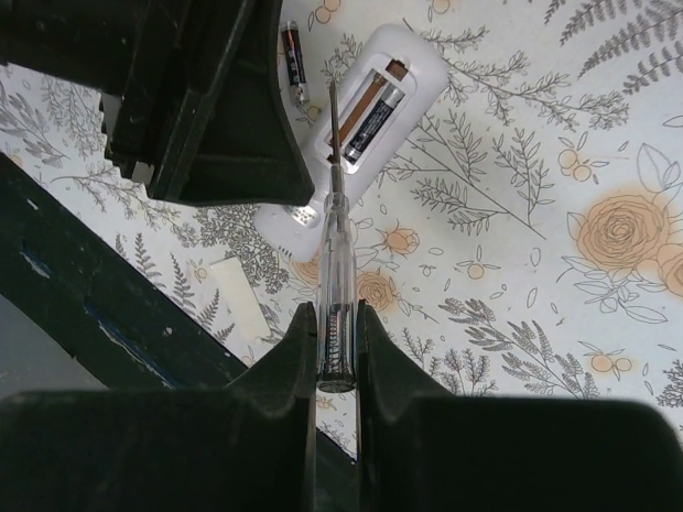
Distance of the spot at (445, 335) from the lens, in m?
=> 0.269 m
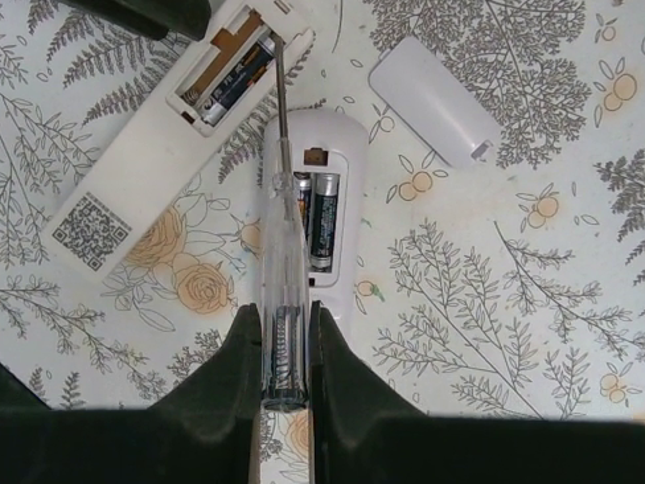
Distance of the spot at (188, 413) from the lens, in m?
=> 0.075 m
